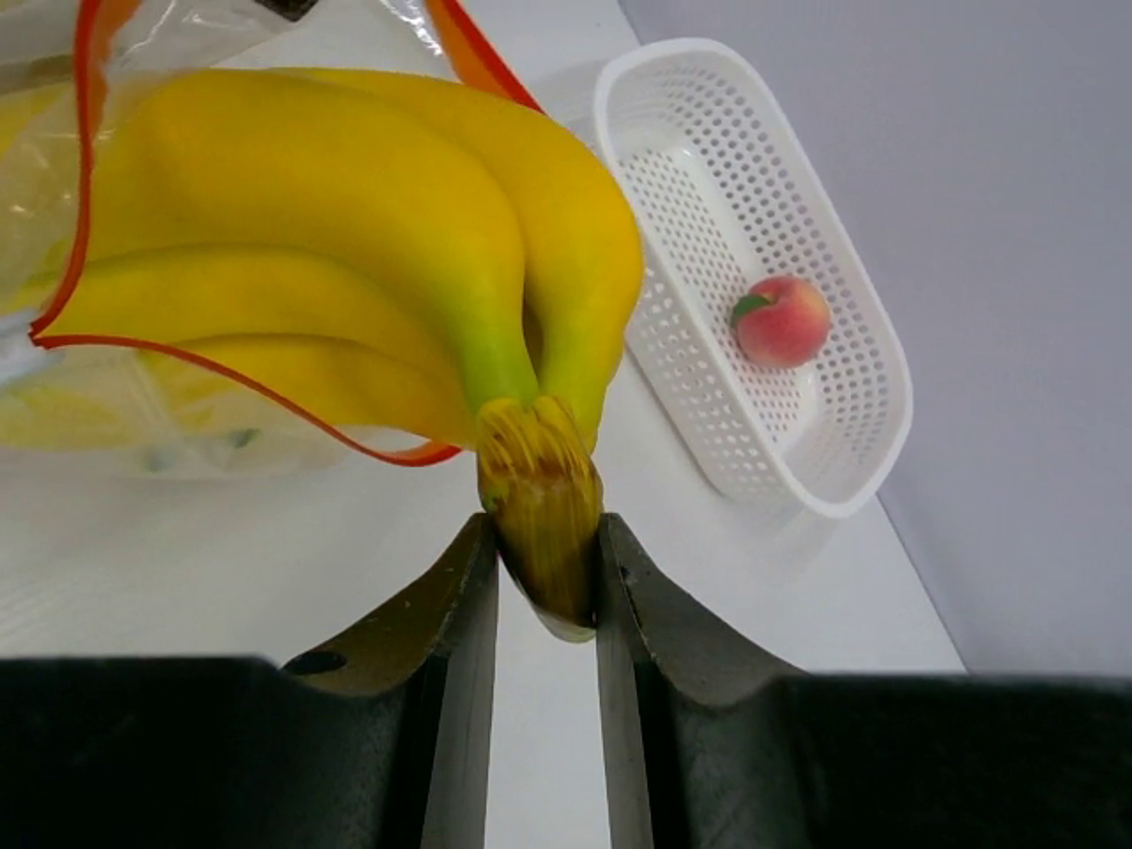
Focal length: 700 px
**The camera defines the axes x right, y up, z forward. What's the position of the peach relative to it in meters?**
(0.170, 0.085, 0.548)

